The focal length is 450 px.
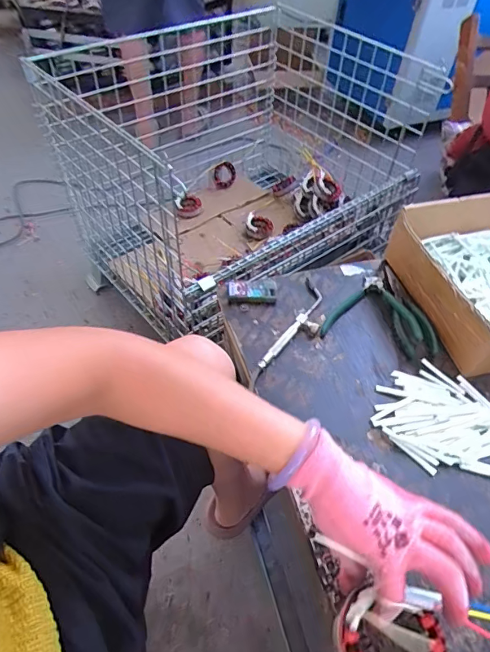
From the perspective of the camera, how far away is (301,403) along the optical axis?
0.526 metres

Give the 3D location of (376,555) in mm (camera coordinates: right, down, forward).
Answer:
(102, 178, 342)

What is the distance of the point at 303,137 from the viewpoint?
5.289 feet

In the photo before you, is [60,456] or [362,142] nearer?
[60,456]

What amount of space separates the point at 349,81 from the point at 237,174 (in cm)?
52.1

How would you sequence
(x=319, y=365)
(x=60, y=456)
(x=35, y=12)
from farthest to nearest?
(x=35, y=12) → (x=319, y=365) → (x=60, y=456)

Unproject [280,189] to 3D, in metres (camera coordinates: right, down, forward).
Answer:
(0.122, -0.461, 1.547)

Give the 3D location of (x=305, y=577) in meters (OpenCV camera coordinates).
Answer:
(0.124, 0.518, 0.910)

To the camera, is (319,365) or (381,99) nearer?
(319,365)

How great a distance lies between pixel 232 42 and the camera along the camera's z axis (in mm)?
1367

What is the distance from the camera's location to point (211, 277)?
93.3cm

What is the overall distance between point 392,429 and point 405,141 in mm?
1053

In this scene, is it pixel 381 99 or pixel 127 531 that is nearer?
pixel 127 531

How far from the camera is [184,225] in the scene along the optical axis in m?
1.476

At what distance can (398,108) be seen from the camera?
1237 millimetres

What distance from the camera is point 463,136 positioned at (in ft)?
3.651

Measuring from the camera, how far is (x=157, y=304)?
113.7cm

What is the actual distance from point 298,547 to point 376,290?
1.952 ft

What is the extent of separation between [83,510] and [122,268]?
931 millimetres

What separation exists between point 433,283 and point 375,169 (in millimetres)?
911

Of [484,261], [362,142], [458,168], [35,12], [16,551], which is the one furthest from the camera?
[35,12]

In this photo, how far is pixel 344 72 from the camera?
1301 mm

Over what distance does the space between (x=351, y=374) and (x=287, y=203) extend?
42.14 inches
